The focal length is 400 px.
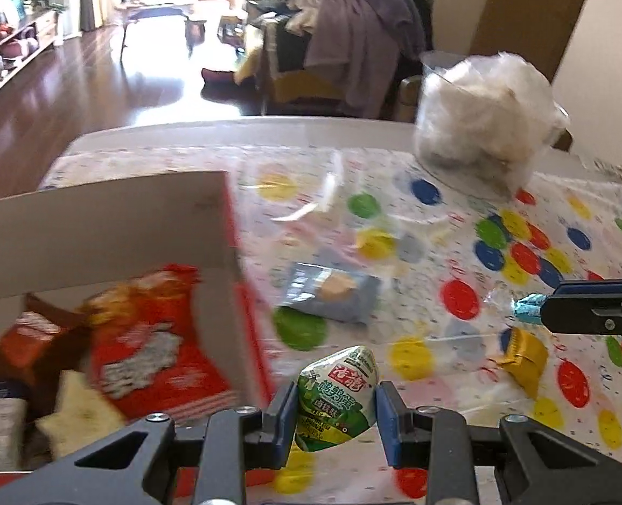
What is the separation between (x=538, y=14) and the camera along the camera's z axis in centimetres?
181.3

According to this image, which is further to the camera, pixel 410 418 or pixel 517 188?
pixel 517 188

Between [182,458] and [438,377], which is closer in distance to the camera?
[182,458]

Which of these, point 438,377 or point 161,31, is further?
point 161,31

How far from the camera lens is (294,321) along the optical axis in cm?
34.3

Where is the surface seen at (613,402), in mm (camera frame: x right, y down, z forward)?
(313, 148, 309)

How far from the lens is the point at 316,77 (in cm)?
185.7

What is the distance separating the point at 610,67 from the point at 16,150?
279.3cm

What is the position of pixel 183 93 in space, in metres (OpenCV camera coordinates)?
(-0.838, -1.057, 2.426)

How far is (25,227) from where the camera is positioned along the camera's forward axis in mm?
280

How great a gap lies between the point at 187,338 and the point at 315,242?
0.20m

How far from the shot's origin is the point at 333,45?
1.70 meters

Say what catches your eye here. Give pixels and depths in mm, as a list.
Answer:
- red bag (153, 356): 234 mm
- open red box (244, 308): 226 mm
- gold packet (524, 362): 314 mm
- grey-blue packet (330, 289): 353 mm

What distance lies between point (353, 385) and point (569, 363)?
1.053 ft

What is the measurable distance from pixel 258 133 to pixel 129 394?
43.1 centimetres

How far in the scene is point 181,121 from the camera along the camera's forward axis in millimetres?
576

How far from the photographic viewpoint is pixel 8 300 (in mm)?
310

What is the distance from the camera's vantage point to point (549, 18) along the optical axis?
182.6 cm
